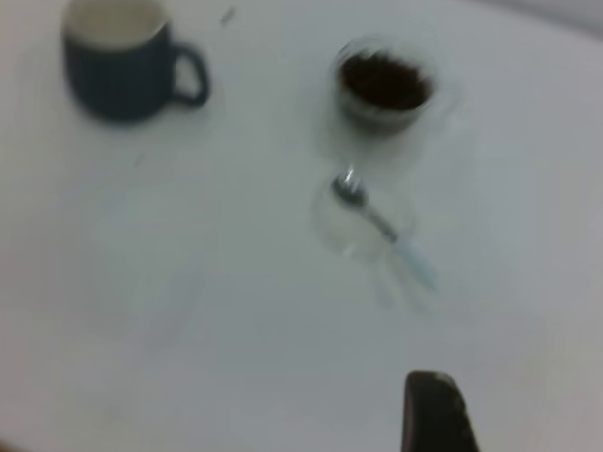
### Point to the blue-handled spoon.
column 382, row 222

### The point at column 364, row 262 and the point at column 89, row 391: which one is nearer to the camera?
The point at column 89, row 391 sits closer.

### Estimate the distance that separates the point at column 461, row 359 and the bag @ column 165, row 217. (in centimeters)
I can't spot any bag.

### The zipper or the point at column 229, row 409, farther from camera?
No zipper in view, so I can't say.

